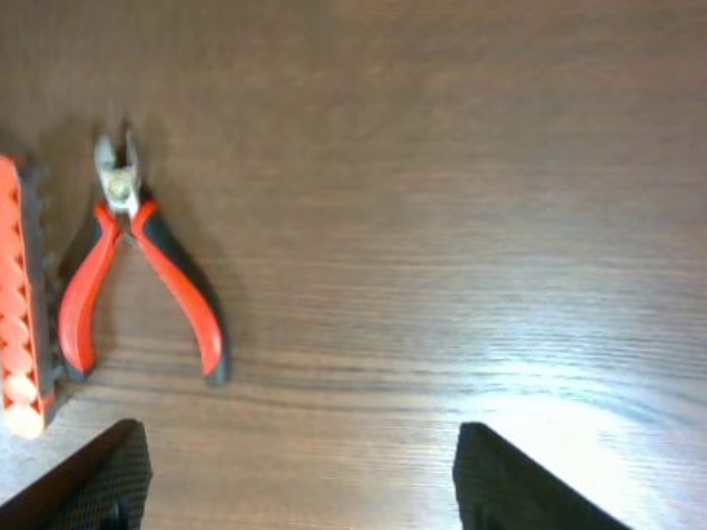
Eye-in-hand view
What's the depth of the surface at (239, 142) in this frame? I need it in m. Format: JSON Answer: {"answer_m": 0.183}
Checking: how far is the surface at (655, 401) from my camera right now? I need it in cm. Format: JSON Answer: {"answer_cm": 21.8}
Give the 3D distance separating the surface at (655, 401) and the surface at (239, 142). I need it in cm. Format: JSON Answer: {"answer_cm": 19.6}
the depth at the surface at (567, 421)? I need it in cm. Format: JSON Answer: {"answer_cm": 22.2}
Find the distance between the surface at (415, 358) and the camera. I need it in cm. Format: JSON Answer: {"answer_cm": 21.2}
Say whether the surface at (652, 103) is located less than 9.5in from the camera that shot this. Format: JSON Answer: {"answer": true}
